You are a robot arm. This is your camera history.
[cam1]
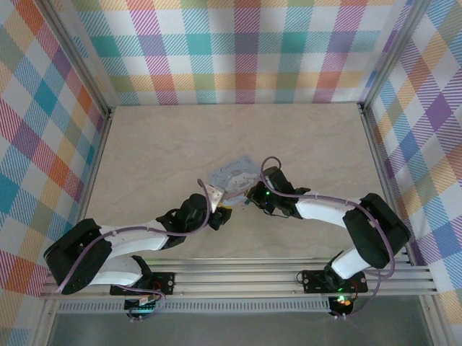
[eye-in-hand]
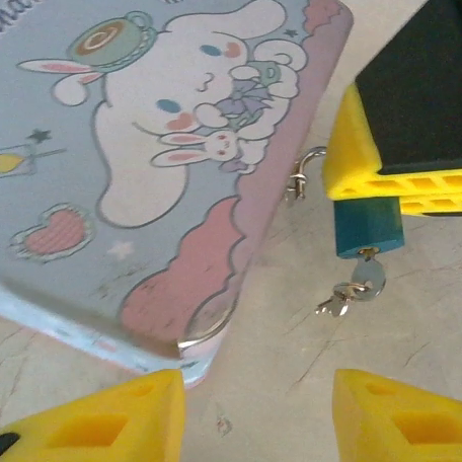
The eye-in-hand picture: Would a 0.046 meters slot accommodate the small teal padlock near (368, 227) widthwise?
Yep
